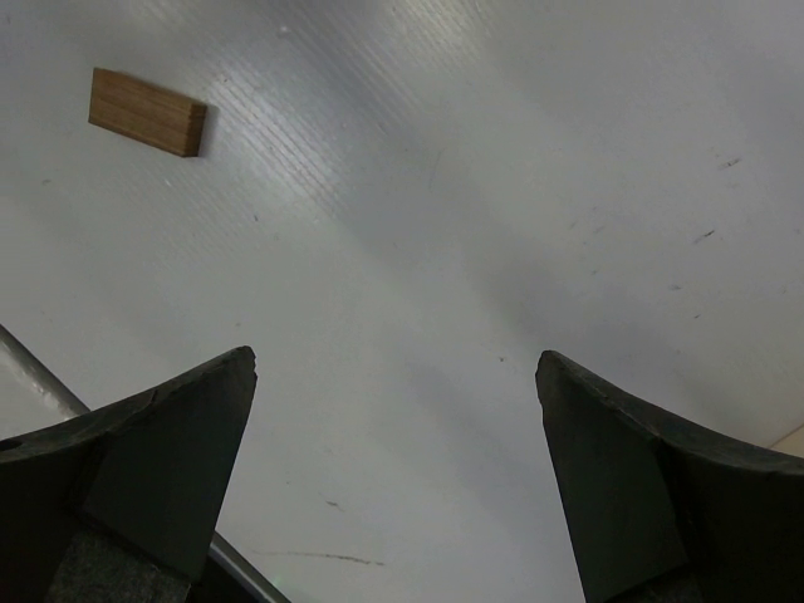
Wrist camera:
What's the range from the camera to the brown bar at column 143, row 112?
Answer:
roughly 26.3 cm
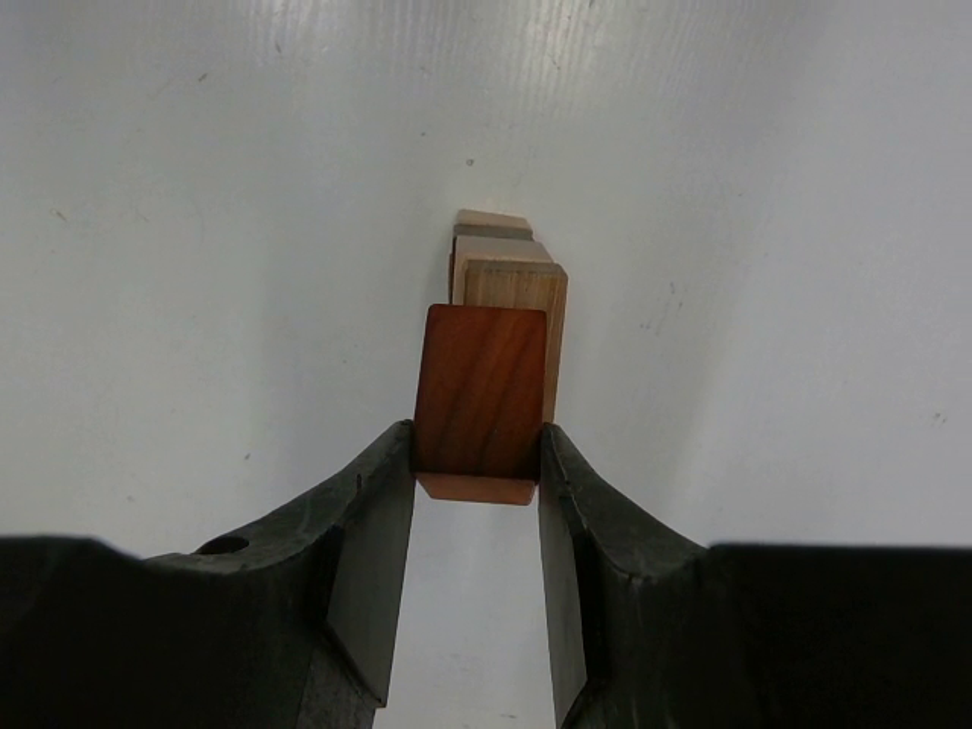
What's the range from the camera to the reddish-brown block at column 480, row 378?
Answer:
roughly 13.9 cm
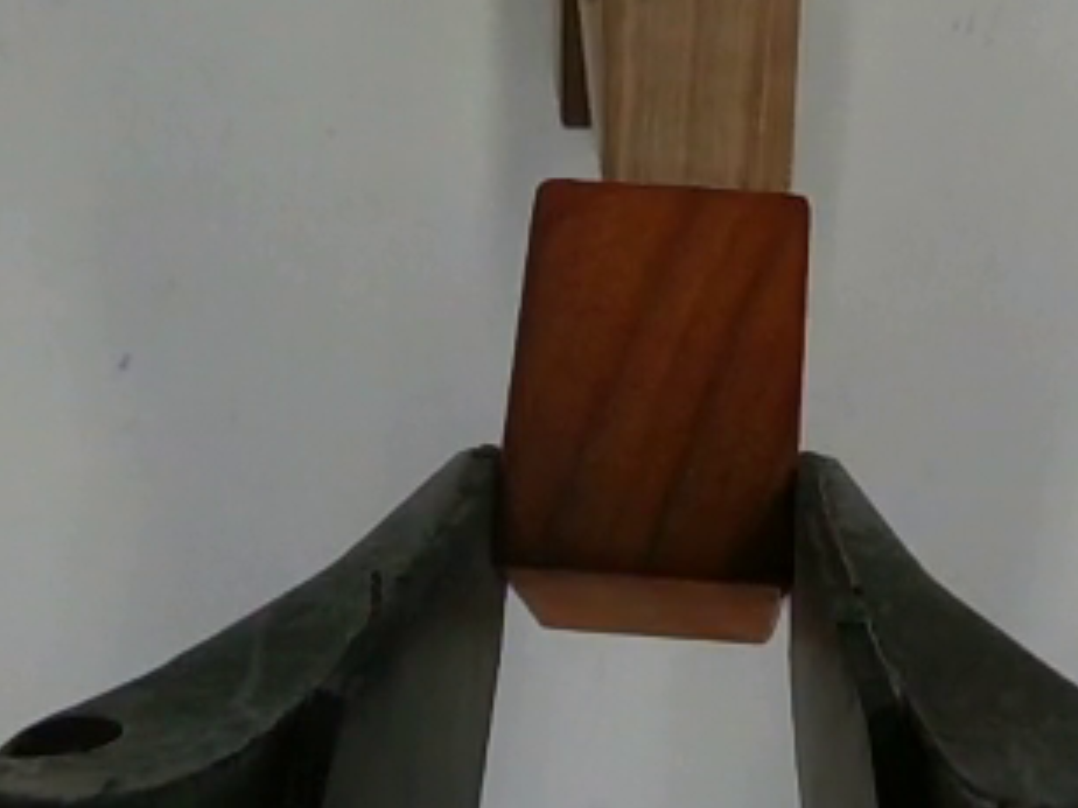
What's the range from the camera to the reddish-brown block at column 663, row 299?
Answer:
roughly 14.1 cm
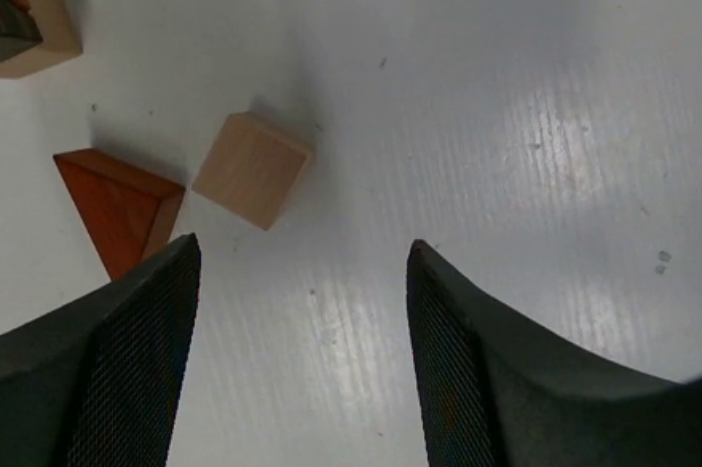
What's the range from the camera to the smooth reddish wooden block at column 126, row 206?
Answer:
roughly 21.7 cm
